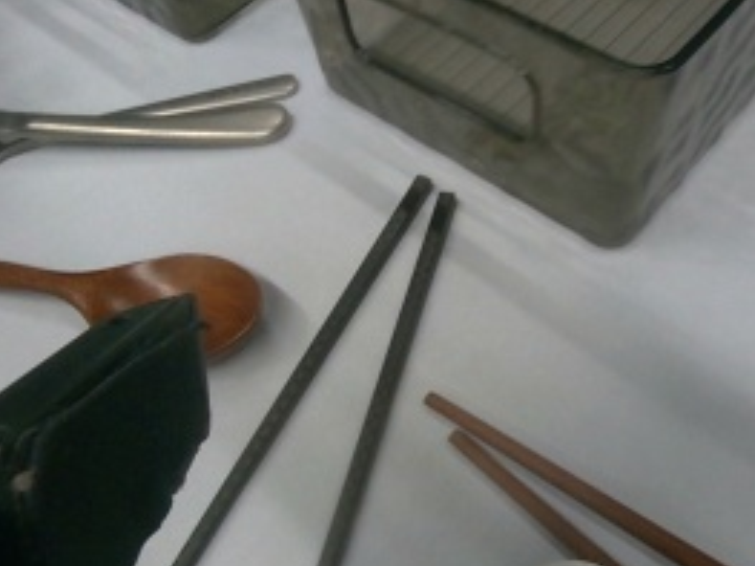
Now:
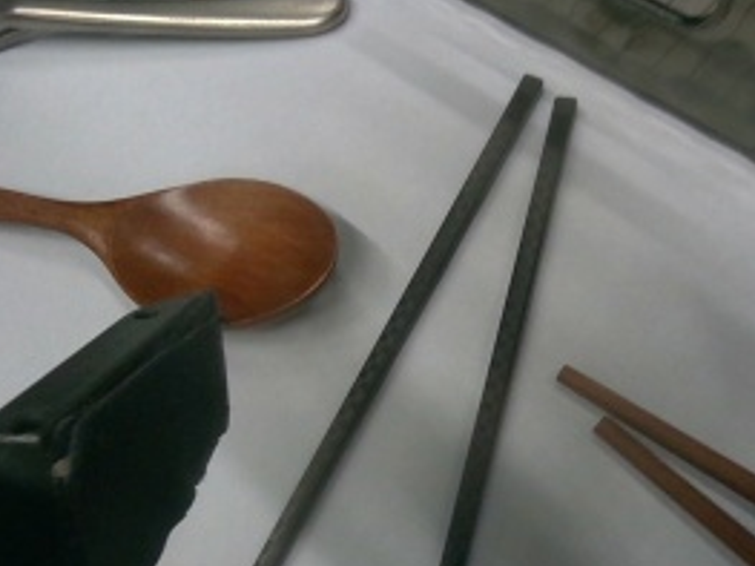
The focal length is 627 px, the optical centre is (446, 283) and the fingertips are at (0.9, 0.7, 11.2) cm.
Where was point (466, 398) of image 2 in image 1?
[355, 418]
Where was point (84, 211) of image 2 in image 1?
[72, 279]
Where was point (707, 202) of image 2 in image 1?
[550, 270]
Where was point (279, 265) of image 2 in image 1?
[219, 319]
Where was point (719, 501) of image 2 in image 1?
[535, 489]
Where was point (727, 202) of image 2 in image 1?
[564, 269]
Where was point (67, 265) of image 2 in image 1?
[55, 321]
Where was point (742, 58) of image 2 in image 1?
[570, 163]
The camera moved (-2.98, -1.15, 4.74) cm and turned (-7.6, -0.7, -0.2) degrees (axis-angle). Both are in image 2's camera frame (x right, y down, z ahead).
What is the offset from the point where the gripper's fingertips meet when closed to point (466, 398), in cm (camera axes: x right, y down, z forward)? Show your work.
Same point in image 1: (355, 418)
Lens distortion: small
Without the rotation = (355, 418) rotated by (7.6, 0.7, 0.2) degrees = (364, 332)
Disparity in x = 364 - 466 = -102 px
Pixels from centre = 364 - 446 = -82 px
Depth = (focal length * move right - pixels from centre * move ahead) / disparity = (627 * (-2.98) - (-82) * 4.74) / (-102) = (-1868.46 - (-388.68)) / (-102) = -1479.78 / (-102) = 14.5 cm
Right of the camera = (x - centre x) * depth / focal length = (466 - 446) * 14.5 / 627 = 0.5 cm
Down from the camera = (y - centre y) * depth / focal length = (398 - 283) * 14.5 / 627 = 2.7 cm
Offset = (right, down, depth) - fingertips = (0.5, 2.7, 14.5) - (0.9, 0.7, 11.2) = (-0.4, 2.0, 3.3) cm
If I closed now, would that point be between the fingertips? no
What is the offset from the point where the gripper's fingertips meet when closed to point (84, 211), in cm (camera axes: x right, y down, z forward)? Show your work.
Same point in image 1: (72, 279)
Lens distortion: small
Without the rotation = (72, 279) rotated by (7.6, 0.7, 0.2) degrees = (79, 194)
Disparity in y = 194 - 211 = -17 px
Pixels from centre = 194 - 283 = -89 px
Depth = (focal length * move down - pixels from centre * move ahead) / disparity = (627 * (-1.15) - (-89) * 4.74) / (-17) = (-721.05 - (-421.86)) / (-17) = -299.19 / (-17) = 17.6 cm
Right of the camera: about -10.3 cm
Down from the camera: about -2.1 cm
Offset = (right, down, depth) - fingertips = (-10.3, -2.1, 17.6) - (0.9, 0.7, 11.2) = (-11.2, -2.8, 6.4) cm
If I closed now, would that point be between the fingertips? no
